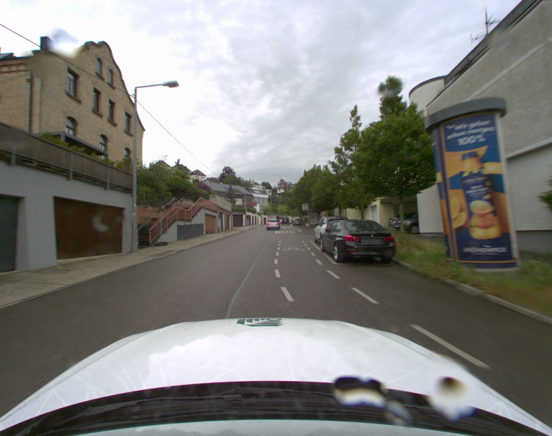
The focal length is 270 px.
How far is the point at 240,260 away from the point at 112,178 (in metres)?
7.49

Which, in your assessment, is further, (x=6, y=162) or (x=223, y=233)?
(x=223, y=233)

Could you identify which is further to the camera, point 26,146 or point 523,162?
point 523,162

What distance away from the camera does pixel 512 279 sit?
227 inches

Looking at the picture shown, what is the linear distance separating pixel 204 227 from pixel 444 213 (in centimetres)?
2228

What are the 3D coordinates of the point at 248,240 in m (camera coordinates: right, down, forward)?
(-2.02, 1.58, 19.43)

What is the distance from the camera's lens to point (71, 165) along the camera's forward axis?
979cm

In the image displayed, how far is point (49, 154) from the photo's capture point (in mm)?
8914

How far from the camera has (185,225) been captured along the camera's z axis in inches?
838

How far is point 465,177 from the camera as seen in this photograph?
264 inches

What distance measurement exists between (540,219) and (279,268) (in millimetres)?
8511

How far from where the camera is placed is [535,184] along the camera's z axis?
9.54m

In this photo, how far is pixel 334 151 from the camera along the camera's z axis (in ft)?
58.5

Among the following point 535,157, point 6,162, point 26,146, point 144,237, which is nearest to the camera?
point 6,162

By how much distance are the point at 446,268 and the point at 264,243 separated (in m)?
10.6

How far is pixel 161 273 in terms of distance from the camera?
25.2ft

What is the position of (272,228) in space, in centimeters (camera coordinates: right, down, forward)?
(-60, 136, 3686)

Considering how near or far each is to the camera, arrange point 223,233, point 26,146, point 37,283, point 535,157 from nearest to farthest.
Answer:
point 37,283 < point 26,146 < point 535,157 < point 223,233

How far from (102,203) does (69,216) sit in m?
1.77

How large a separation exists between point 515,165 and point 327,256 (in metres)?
7.21

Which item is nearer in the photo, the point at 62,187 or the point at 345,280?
the point at 345,280

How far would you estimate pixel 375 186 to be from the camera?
1130 cm

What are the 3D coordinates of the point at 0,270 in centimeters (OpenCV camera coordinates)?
(-799, 151, 738)
